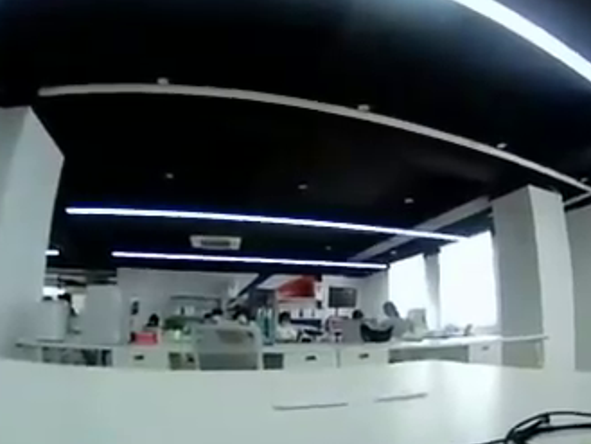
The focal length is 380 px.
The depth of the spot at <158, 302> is 597.3 centimeters.
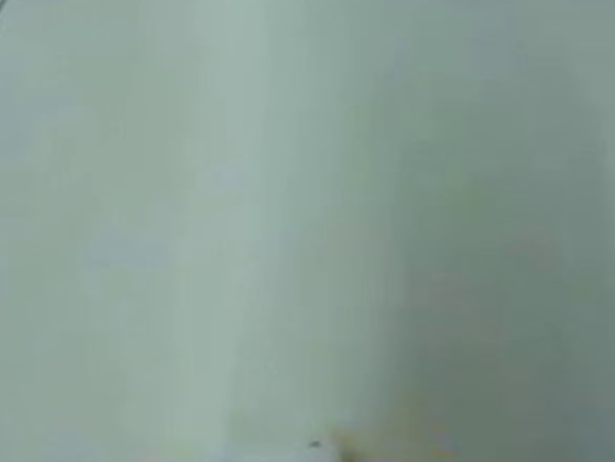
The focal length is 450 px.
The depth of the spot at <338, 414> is 13.6 centimeters.
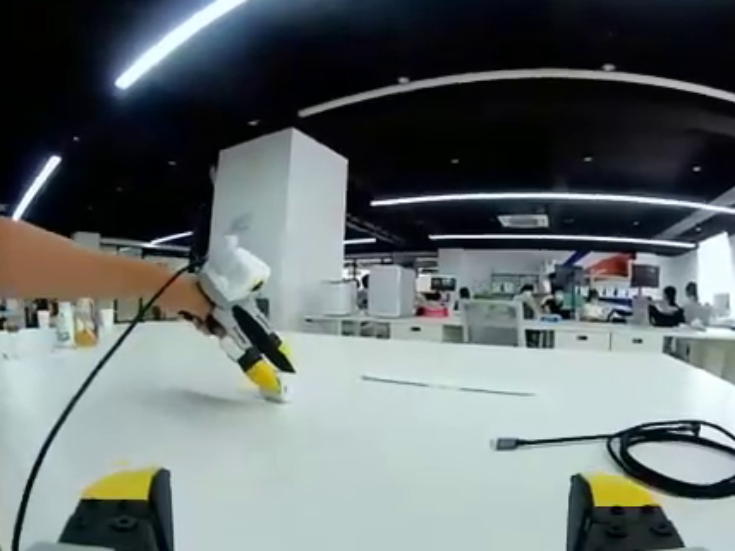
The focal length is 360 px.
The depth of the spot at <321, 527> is 17.9 centimeters.
